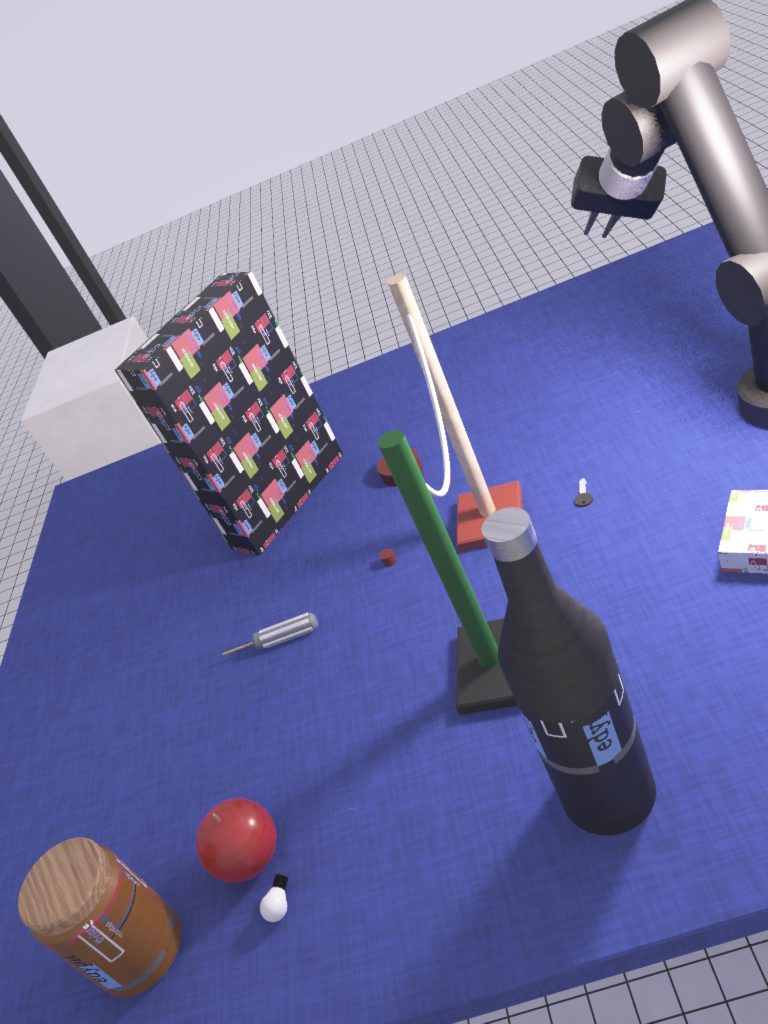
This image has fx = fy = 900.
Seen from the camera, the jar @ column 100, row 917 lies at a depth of sixty-eight centimetres.
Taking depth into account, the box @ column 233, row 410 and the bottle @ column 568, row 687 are sixty-one centimetres apart.
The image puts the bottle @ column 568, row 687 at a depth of fifty-eight centimetres.
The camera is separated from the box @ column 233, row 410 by one hundred six centimetres.
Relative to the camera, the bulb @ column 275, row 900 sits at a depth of seventy-three centimetres.
